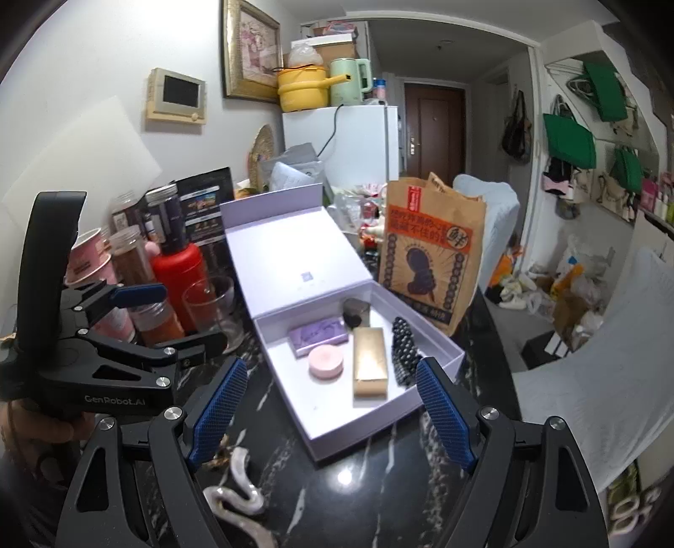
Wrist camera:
[request] For a narrow frame that holds only half the photo, left or right, which half should go in so the red bottle at pixel (177, 274) is excluded?
A: right
B: left
[reply] A
[request] Should the camera pan right to bring the red bottle at pixel (177, 274) to the centre of the shot?
A: no
B: yes
[reply] A
